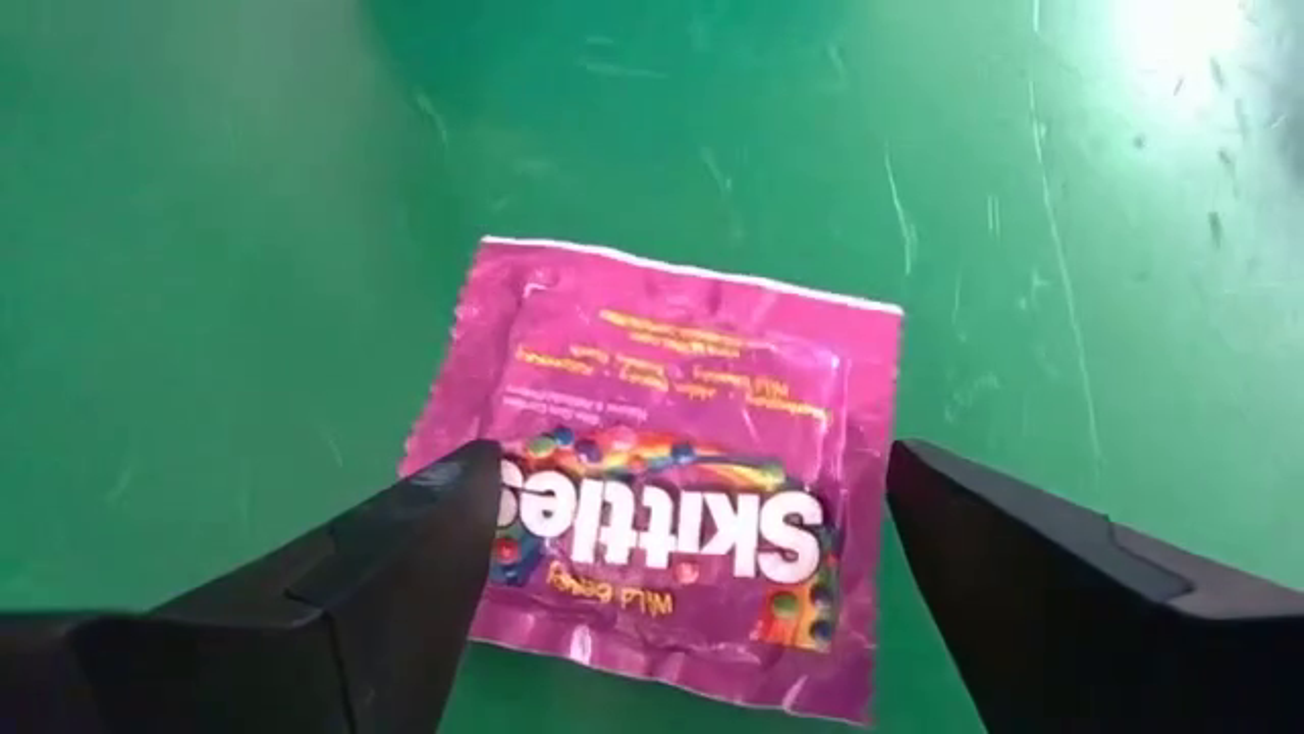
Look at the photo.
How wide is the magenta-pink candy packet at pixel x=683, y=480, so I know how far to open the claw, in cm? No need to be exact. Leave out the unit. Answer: 8
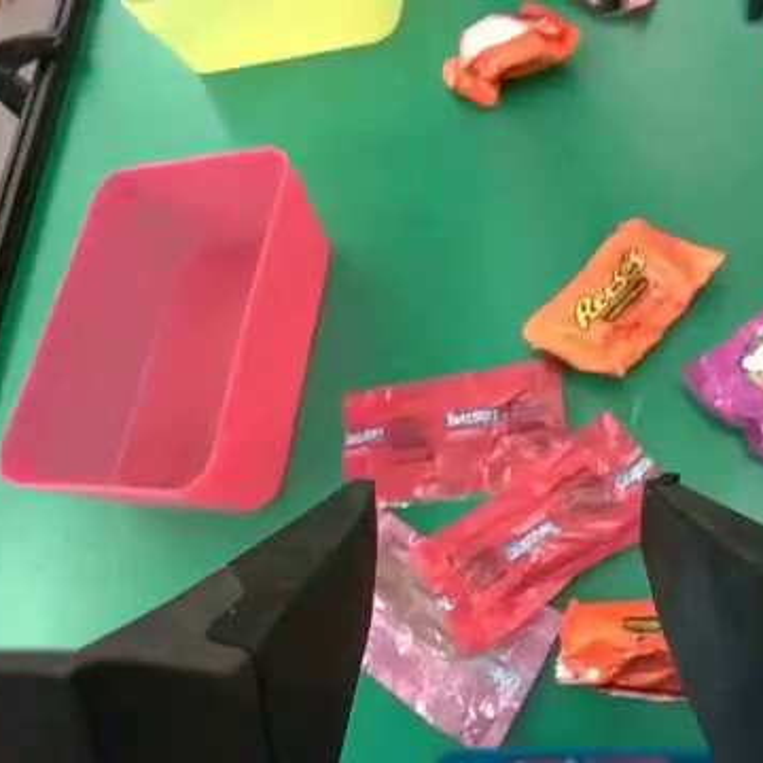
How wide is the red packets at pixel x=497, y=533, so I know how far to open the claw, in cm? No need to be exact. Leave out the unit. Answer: 5
